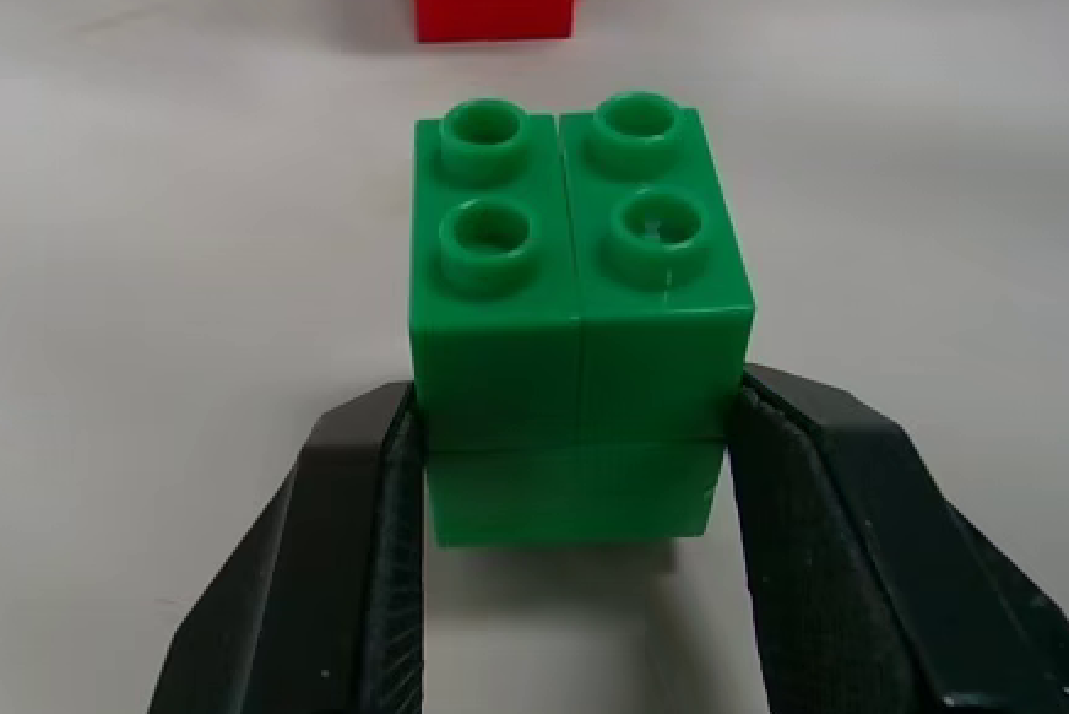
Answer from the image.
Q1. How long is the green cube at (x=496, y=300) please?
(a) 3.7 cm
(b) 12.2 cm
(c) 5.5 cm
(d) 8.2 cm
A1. (a)

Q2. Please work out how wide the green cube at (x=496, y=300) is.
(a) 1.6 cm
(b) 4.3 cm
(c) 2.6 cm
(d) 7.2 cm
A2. (a)

